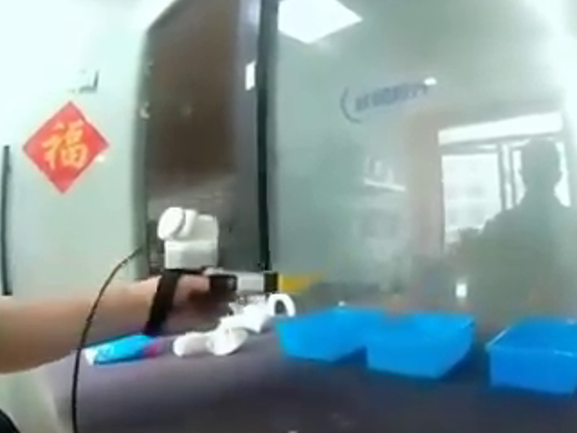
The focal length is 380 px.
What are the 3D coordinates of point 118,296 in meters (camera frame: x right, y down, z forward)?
(-0.194, 0.082, 0.393)

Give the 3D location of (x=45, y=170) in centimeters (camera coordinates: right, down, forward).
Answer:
(-116.1, -26.0, 154.8)

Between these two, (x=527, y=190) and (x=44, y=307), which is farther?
(x=527, y=190)

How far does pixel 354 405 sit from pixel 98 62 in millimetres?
2028

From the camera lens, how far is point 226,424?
13.60 inches

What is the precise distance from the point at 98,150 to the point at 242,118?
3.133 ft

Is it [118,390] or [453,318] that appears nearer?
[118,390]

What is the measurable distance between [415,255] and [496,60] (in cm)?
46.3

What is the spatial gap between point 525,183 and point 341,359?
0.475 m

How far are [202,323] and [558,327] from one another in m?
0.485

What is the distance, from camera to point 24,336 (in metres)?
0.328

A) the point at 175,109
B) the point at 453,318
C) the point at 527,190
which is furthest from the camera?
the point at 175,109

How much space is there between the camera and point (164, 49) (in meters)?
1.808

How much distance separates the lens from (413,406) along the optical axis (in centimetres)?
34.5

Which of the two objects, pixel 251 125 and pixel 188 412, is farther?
pixel 251 125

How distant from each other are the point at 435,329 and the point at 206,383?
36.8 centimetres

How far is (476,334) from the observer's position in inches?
23.42

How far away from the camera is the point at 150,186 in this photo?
185.2 centimetres

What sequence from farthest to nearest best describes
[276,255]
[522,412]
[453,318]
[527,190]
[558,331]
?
1. [276,255]
2. [527,190]
3. [453,318]
4. [558,331]
5. [522,412]

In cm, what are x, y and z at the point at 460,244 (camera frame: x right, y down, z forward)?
(35.0, 5.1, 72.2)

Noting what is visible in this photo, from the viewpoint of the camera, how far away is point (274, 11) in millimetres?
1166

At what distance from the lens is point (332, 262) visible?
0.971 metres

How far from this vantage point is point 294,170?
3.531 ft
